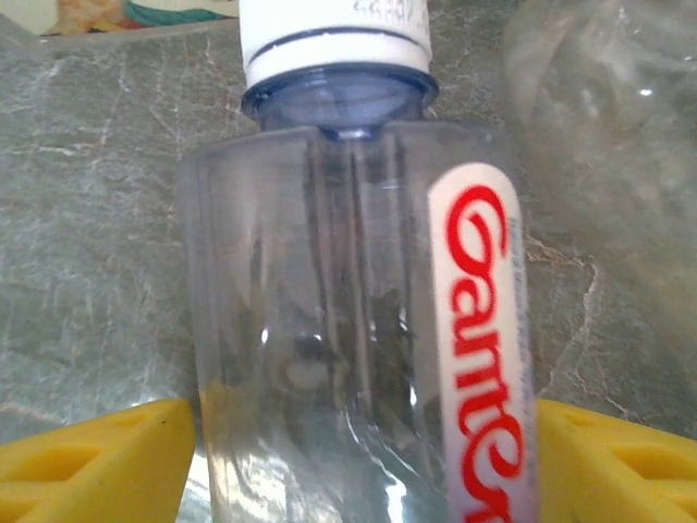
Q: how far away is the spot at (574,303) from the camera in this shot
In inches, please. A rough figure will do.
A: approx. 4 inches
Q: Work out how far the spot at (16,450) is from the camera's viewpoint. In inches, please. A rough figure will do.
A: approx. 3 inches
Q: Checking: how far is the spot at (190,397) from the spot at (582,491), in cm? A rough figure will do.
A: approx. 9 centimetres
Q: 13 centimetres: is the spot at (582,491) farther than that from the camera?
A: no
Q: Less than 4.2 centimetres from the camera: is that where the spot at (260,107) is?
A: no
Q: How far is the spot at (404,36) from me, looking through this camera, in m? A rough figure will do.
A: approx. 0.06 metres
